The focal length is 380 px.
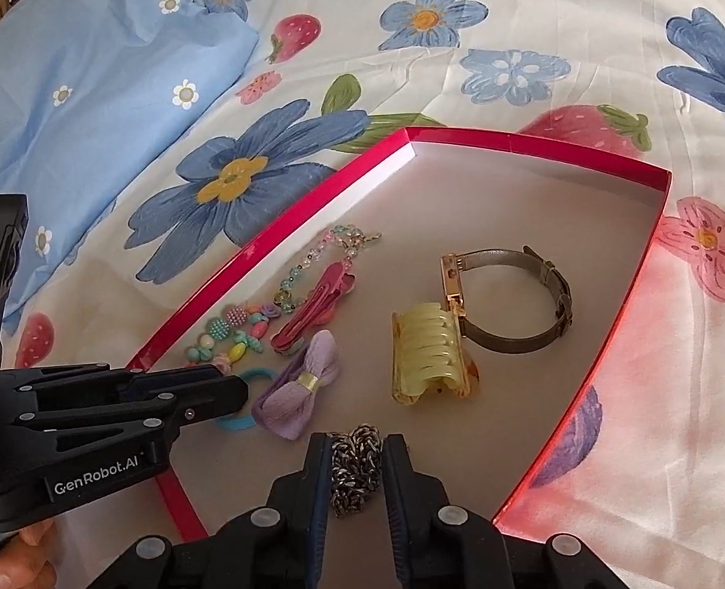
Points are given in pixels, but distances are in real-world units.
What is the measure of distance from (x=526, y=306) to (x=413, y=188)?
13.6 centimetres

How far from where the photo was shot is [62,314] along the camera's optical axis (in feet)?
1.12

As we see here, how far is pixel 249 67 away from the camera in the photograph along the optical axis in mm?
566

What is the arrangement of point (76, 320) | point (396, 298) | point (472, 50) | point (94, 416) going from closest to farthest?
1. point (94, 416)
2. point (396, 298)
3. point (76, 320)
4. point (472, 50)

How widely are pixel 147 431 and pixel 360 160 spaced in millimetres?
238

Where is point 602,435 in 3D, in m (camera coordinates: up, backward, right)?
(-0.049, -0.112, 0.090)

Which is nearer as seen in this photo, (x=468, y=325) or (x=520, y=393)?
(x=520, y=393)

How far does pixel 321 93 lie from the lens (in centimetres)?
41.9

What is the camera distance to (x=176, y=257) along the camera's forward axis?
1.012 ft

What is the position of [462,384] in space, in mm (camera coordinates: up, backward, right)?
(-30, -123, 34)

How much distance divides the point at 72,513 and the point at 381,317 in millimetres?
205

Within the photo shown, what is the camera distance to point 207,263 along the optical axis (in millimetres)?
279

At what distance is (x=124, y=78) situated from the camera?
18.73 inches

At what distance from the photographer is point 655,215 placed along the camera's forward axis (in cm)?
16.4

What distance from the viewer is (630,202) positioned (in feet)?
0.58

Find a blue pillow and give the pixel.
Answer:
(55, 80)

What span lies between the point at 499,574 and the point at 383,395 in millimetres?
107

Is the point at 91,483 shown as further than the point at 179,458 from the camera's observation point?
No
